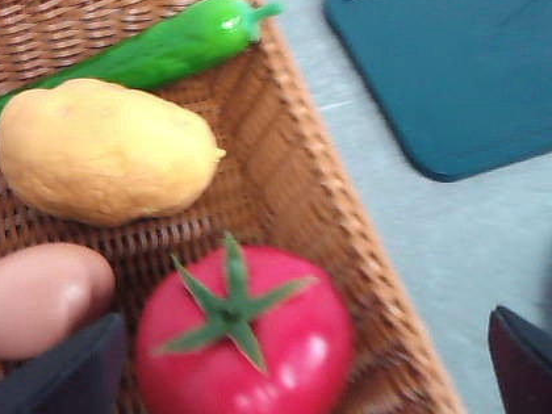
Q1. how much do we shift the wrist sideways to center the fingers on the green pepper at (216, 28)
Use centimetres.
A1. 5 centimetres left

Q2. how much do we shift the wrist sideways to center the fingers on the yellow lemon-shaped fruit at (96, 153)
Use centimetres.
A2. 9 centimetres left

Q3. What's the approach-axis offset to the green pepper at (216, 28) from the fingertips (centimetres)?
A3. 19 centimetres

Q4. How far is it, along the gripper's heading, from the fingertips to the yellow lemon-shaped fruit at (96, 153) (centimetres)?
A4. 13 centimetres

